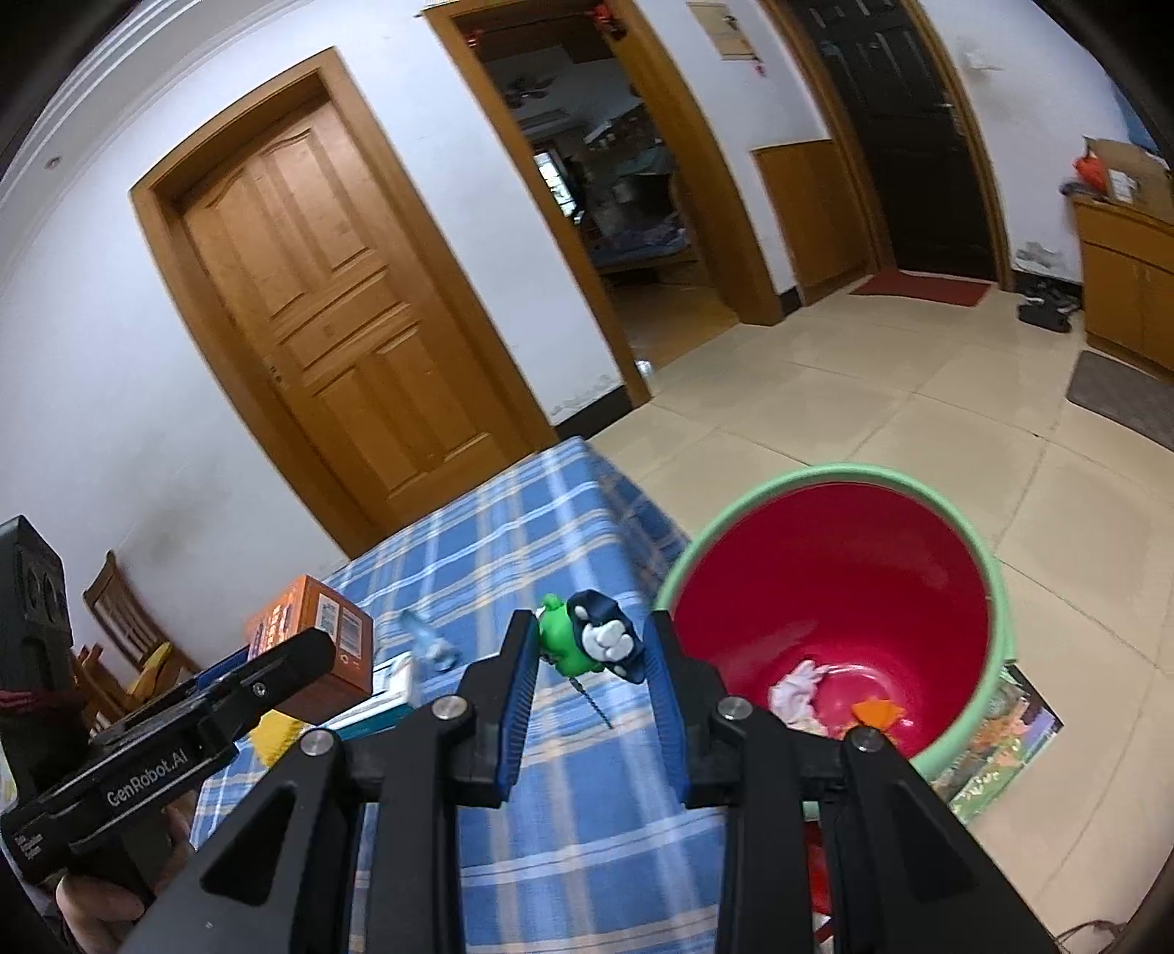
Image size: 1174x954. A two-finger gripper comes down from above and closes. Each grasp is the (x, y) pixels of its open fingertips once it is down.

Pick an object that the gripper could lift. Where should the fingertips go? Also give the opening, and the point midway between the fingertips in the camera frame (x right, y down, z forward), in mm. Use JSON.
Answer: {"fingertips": [[409, 649], [434, 617]], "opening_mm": 35, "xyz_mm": [-137, 101, 344]}

